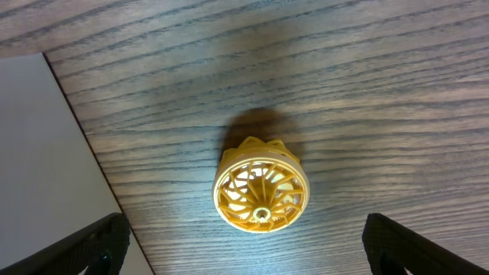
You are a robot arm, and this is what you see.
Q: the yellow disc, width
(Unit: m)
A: about 0.051 m
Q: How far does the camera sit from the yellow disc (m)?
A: about 0.124 m
